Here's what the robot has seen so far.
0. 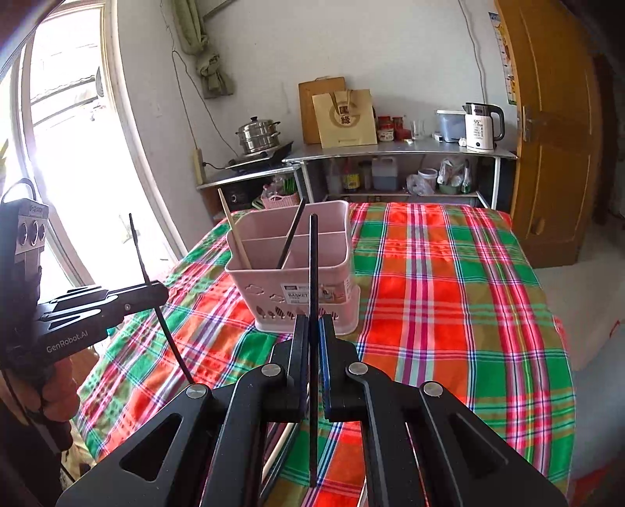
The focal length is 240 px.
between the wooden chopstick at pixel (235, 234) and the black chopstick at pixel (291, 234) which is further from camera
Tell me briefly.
The wooden chopstick is deeper.
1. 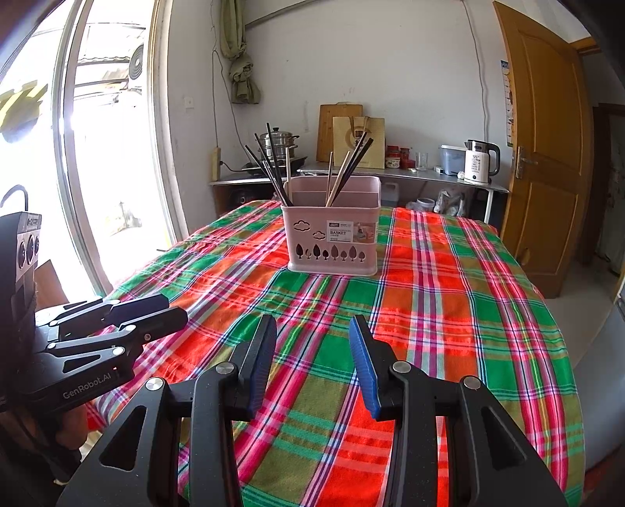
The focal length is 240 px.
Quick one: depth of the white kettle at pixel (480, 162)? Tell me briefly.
It's about 36.5 inches away.
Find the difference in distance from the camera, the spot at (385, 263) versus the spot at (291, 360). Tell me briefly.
The spot at (385, 263) is farther by 6.3 inches.
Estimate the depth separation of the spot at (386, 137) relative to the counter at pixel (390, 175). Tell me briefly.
by 11.6 inches
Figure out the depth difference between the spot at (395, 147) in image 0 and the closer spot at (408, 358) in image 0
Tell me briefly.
Something like 31.1 inches.
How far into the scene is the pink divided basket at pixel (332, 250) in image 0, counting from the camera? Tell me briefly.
Roughly 10.9 inches.
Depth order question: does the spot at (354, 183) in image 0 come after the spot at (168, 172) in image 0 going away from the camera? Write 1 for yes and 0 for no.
1
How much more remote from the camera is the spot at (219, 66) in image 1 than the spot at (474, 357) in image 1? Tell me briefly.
Something like 39.2 inches.
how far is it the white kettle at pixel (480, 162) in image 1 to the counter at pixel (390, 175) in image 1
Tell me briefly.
Straight line: 20.1 inches.
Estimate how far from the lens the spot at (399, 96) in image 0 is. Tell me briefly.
The spot at (399, 96) in image 0 sits about 44.7 inches away.
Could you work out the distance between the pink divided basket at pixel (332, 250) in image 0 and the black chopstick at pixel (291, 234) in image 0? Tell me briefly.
approx 2.1 inches
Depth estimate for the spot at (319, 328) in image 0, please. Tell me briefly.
I'd estimate 4.2 inches.
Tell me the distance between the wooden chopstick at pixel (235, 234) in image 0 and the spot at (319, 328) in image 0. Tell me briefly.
They're about 8.8 inches apart.
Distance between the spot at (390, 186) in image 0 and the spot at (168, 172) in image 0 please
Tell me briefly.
About 53.6 inches.
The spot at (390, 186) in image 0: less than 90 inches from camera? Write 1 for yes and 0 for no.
1
